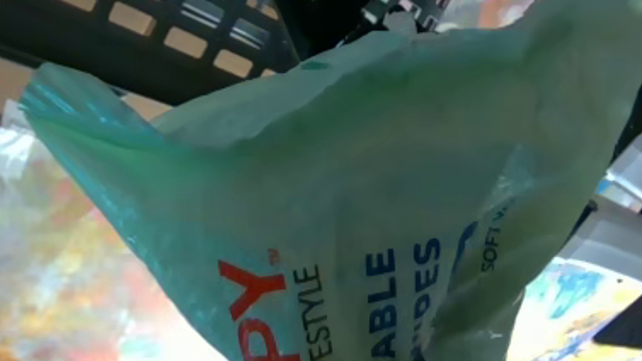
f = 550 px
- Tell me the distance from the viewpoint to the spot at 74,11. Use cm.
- Approximately 29.8 centimetres.
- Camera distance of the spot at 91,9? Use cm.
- Approximately 30.1 centimetres.
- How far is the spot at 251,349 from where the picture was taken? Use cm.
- Approximately 6.6 centimetres.
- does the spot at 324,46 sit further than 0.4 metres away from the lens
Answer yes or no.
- No.
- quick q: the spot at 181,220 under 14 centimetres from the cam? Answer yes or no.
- Yes.
